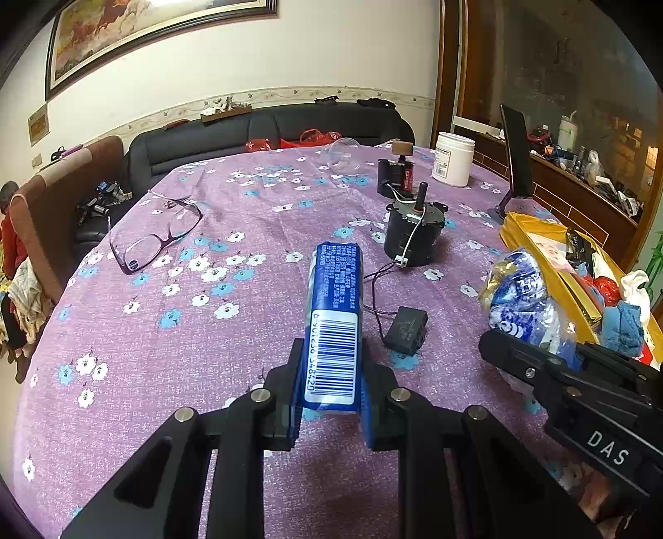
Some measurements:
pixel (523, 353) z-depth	0.095 m
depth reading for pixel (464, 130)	1.192 m
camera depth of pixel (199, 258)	0.256 m
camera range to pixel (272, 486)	0.103 m
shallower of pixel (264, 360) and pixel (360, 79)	pixel (264, 360)
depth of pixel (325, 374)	0.087 m
